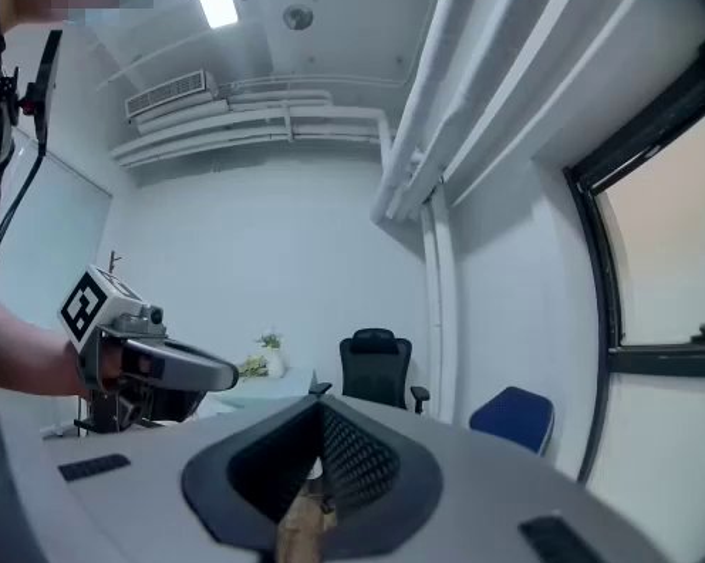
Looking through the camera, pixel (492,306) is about 1.16 metres away.
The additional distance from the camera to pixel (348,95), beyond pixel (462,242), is 0.23 metres.
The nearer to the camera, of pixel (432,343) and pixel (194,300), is pixel (432,343).
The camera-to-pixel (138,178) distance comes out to 1.76 metres.
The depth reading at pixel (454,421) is 1.37 metres.
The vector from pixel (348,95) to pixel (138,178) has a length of 2.65 metres.
